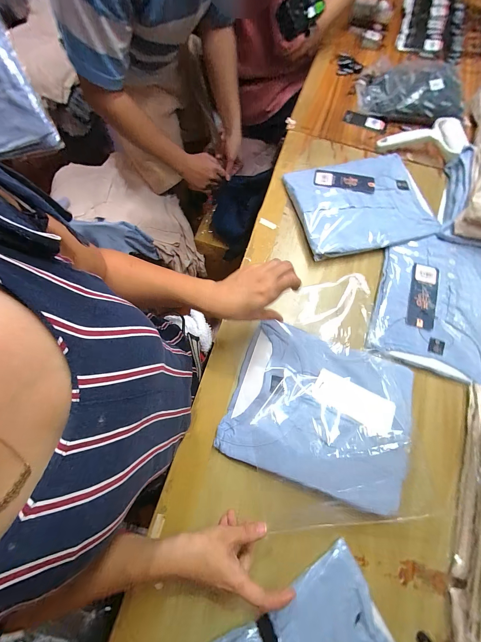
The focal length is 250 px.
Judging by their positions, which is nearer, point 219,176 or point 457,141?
point 457,141

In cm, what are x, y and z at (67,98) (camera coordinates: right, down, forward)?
(-73.9, -94.8, 108.0)

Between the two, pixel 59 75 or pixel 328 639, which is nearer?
pixel 328 639

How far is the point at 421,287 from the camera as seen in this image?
1.474ft

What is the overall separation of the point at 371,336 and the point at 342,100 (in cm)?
62.3

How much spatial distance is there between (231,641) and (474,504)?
35.4 centimetres

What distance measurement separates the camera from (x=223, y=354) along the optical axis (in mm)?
424

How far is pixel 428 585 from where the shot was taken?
338 millimetres

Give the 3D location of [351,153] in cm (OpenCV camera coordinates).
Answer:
(25.5, -38.3, 58.0)

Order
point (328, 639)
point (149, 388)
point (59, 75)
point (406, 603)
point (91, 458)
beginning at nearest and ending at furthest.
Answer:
1. point (91, 458)
2. point (149, 388)
3. point (328, 639)
4. point (406, 603)
5. point (59, 75)

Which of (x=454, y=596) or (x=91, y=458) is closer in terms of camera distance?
(x=91, y=458)

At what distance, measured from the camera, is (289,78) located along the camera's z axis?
0.766 metres

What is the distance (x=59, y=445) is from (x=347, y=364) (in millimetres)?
377

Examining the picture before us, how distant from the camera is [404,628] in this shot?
1.032 feet

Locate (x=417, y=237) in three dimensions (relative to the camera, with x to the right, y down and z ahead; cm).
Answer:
(33.8, -15.9, 48.3)

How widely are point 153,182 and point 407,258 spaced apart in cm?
89.5

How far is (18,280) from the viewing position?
155mm

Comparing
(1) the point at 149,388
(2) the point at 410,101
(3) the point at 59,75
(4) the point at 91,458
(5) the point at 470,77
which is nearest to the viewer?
(4) the point at 91,458

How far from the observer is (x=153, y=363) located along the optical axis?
239 millimetres

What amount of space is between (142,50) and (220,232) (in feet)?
1.739

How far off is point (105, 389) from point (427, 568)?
47.9 centimetres

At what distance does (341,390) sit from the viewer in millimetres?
386

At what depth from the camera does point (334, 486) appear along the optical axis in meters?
0.326
